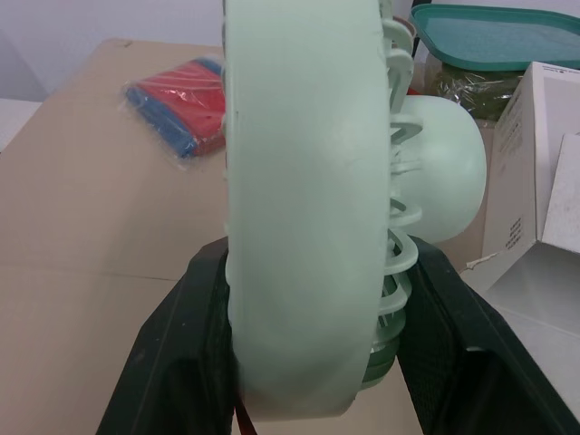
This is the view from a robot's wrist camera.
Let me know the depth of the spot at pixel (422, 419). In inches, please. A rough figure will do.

About 3 inches

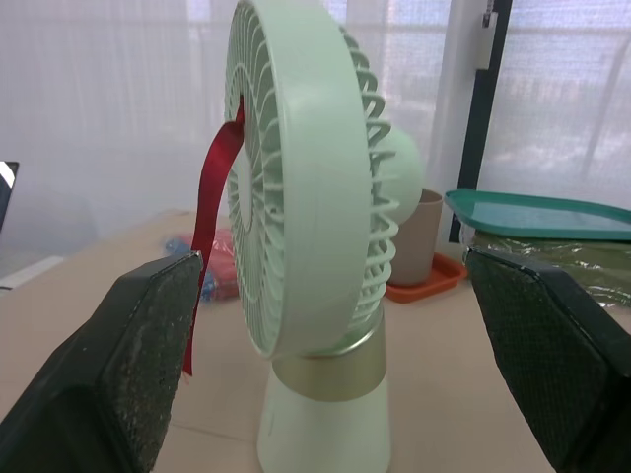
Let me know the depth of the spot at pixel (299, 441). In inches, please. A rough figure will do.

About 8 inches

